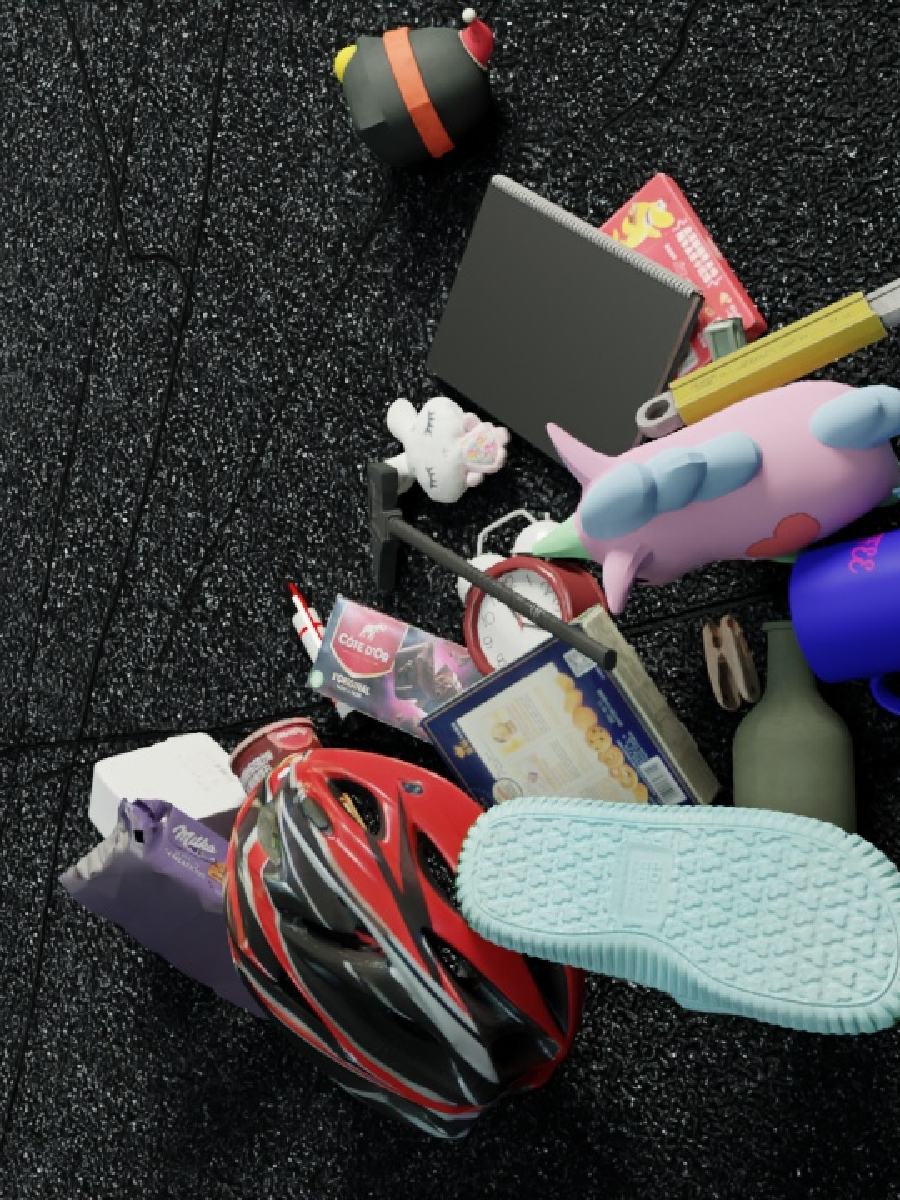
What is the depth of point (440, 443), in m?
1.087
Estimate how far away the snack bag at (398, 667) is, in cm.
111.4
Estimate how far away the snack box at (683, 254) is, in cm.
101.2
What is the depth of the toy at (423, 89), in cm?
110.5
